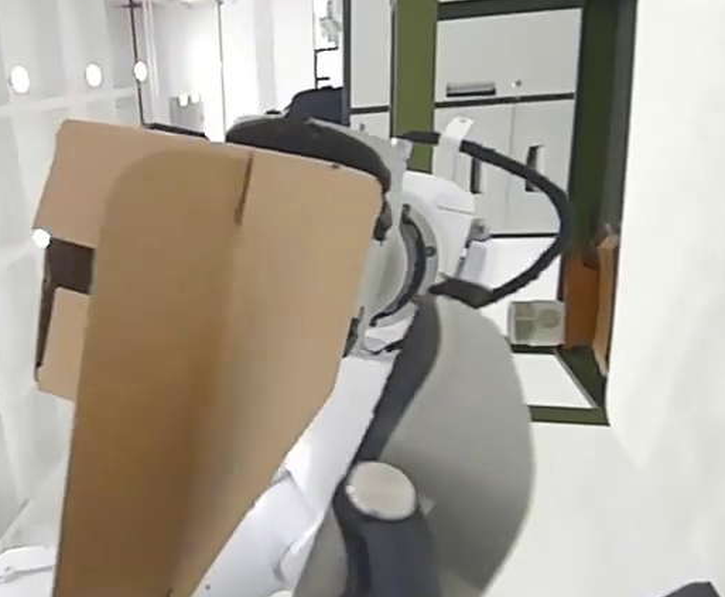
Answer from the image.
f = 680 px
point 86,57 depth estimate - 594.7 centimetres
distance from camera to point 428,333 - 10.7 centimetres
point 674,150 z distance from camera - 54.1 centimetres
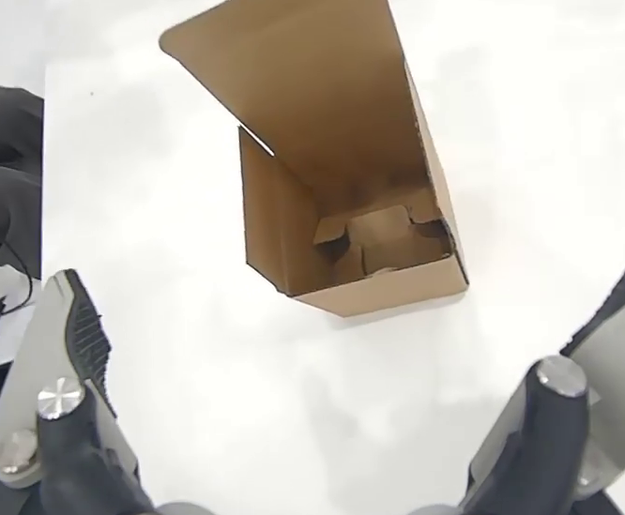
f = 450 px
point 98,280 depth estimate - 38.2 centimetres
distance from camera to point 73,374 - 8.9 centimetres
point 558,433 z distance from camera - 6.8 centimetres
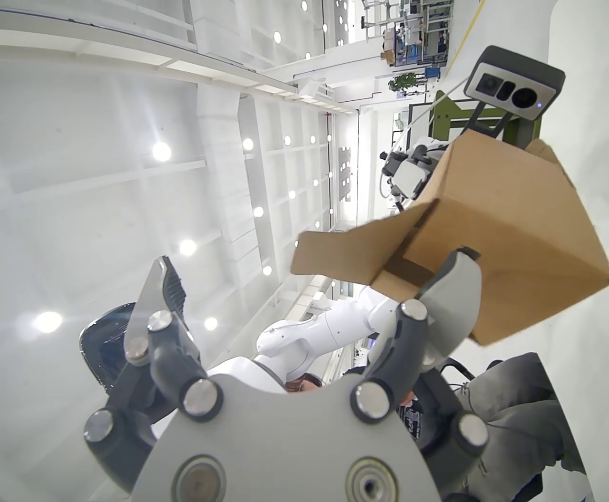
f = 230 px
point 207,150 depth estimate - 440.3 centimetres
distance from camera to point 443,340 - 7.5 centimetres
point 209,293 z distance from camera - 473.0 centimetres
